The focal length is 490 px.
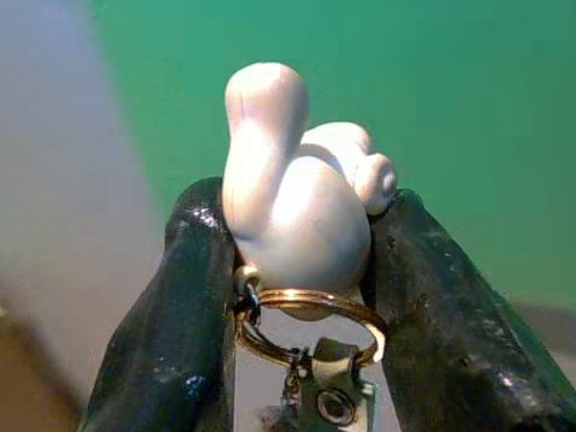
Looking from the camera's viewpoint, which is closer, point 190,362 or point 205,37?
point 190,362

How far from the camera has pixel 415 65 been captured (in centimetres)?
26.3

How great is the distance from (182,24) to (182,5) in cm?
1.3

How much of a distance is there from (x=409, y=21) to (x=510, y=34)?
0.161 ft

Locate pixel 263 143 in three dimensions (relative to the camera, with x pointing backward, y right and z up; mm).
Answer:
(-78, -4, 12)

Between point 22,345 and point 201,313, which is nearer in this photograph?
point 201,313

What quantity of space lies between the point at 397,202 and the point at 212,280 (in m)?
0.039

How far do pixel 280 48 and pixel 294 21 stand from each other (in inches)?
0.77

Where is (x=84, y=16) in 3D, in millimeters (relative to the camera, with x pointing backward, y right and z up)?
(-350, -154, 151)

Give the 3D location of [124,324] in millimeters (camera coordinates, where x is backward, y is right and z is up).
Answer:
(-64, -22, -14)

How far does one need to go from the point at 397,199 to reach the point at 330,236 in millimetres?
20

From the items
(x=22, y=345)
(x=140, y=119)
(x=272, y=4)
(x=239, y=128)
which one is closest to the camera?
(x=239, y=128)

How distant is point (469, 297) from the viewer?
6.7cm

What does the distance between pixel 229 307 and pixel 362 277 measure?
0.093ft

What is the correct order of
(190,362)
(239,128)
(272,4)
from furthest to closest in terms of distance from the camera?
(272,4) > (239,128) > (190,362)

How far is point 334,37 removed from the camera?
27.4cm

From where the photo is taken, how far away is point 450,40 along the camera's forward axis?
249mm

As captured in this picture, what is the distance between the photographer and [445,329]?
65 millimetres

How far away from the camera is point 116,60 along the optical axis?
35.8cm

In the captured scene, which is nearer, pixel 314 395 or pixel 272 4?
pixel 314 395

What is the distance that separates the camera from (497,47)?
0.242 metres

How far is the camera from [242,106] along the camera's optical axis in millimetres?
78

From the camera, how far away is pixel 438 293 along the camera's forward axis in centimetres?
6.9
